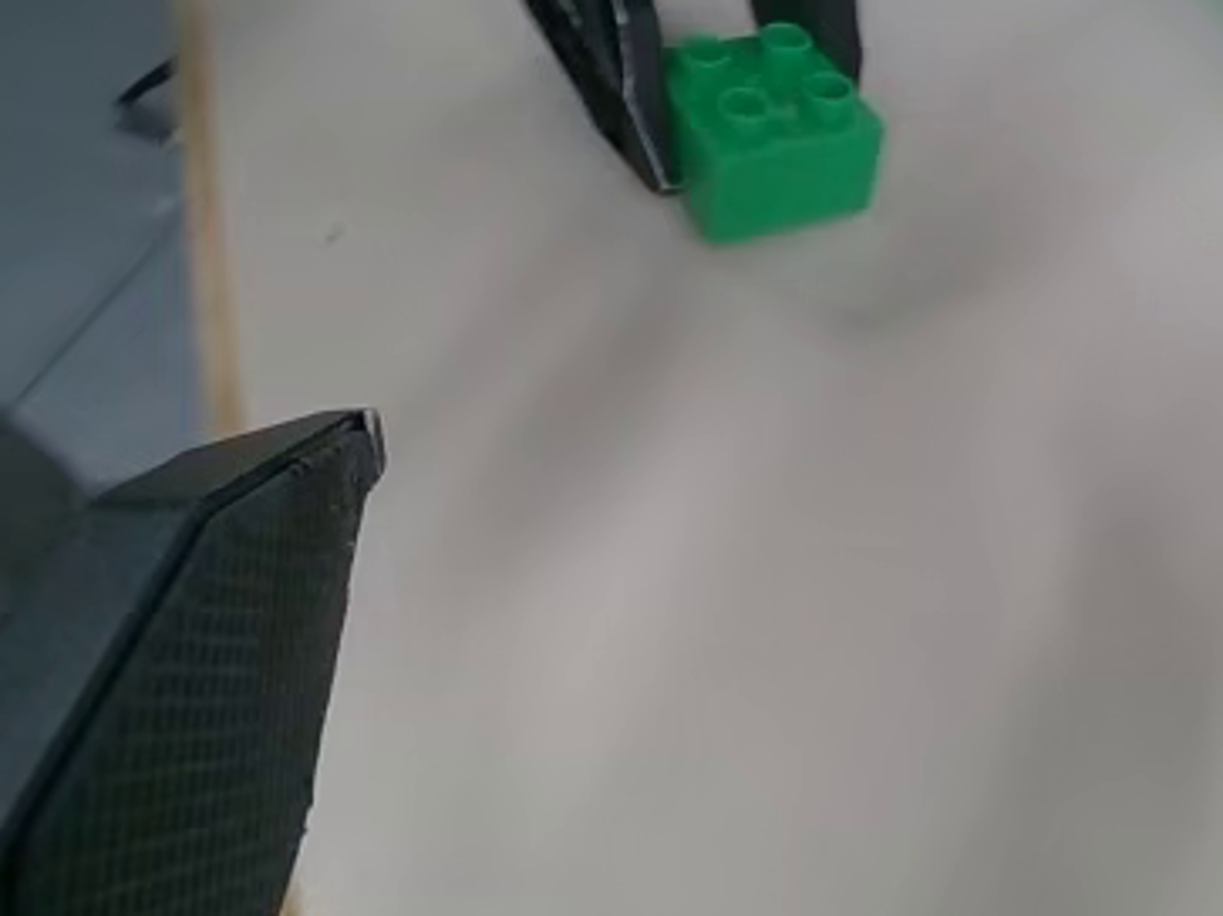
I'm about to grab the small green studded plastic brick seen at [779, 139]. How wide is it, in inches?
1.3 inches or so.
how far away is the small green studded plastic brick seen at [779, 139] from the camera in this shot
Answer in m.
It's roughly 0.215 metres from the lens.
